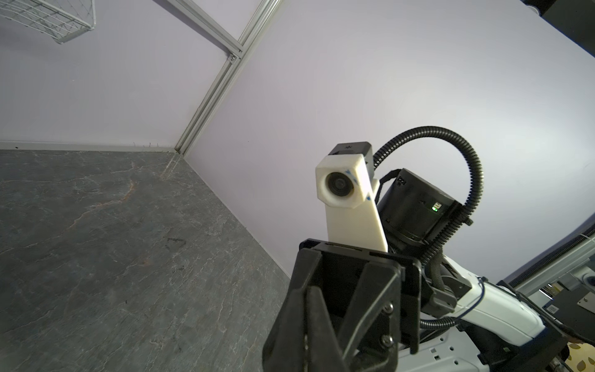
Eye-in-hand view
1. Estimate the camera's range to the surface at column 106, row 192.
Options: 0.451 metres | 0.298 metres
0.451 metres
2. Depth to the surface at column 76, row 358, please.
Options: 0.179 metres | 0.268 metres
0.268 metres
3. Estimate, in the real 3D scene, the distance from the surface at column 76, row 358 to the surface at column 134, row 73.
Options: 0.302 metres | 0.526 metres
0.526 metres
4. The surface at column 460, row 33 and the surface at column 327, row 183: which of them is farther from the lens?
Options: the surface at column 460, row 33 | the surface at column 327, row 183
the surface at column 460, row 33
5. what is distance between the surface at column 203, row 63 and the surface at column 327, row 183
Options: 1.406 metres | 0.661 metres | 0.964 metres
0.661 metres
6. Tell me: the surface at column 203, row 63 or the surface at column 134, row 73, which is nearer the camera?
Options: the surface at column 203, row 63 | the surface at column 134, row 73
the surface at column 134, row 73
